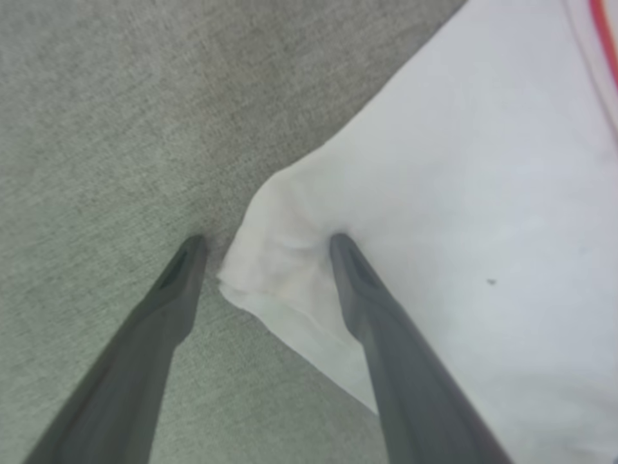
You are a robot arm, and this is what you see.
Measured from the camera, pixel (277, 375) is 11 cm away.
Measured from the camera, pixel (566, 225) is 10 cm away.
Measured from the camera, pixel (204, 124) is 9 cm away.
Measured from the camera, pixel (176, 232) is 9 cm away.
Measured from the camera, pixel (91, 295) is 10 cm away.
Measured from the camera, pixel (284, 349) is 11 cm away.
The distance from the camera to pixel (581, 236) comes out to 10 cm.
